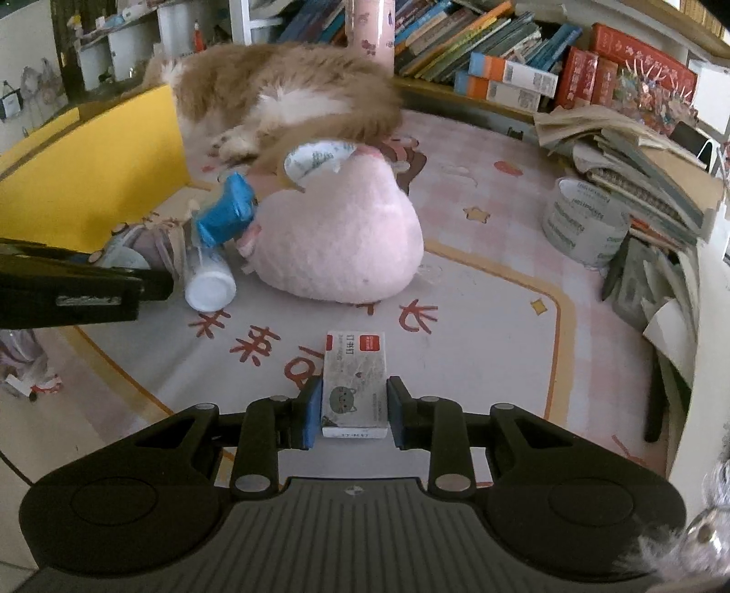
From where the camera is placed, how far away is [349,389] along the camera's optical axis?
135mm

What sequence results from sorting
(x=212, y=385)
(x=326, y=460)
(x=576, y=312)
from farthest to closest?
(x=576, y=312)
(x=212, y=385)
(x=326, y=460)

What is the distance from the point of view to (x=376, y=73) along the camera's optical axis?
1.310 ft

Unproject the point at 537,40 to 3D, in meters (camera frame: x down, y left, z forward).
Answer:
(-0.434, -0.306, 0.372)

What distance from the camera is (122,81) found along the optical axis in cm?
85.6

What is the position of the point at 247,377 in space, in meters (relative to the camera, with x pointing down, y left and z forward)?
(0.041, 0.057, 0.177)

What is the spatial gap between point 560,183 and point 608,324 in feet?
0.450

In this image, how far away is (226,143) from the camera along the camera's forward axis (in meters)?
0.344

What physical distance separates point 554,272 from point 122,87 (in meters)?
1.258

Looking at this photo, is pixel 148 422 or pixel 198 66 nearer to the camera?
pixel 148 422

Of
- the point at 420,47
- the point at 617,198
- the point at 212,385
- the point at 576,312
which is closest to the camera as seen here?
the point at 212,385

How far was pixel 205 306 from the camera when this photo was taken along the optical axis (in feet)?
0.642

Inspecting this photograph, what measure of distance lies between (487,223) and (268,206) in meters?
0.187

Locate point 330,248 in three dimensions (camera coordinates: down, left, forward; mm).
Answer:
(-27, 10, 167)

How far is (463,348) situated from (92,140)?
0.324 m

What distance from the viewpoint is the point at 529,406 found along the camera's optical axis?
16.3 cm

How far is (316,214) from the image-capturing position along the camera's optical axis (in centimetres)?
17.0

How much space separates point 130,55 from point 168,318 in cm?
138.3

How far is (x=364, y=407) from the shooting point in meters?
0.129

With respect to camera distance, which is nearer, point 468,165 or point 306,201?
point 306,201

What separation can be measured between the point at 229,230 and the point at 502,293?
0.185 metres

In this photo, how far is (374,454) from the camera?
0.150 metres

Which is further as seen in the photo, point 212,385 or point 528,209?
point 528,209
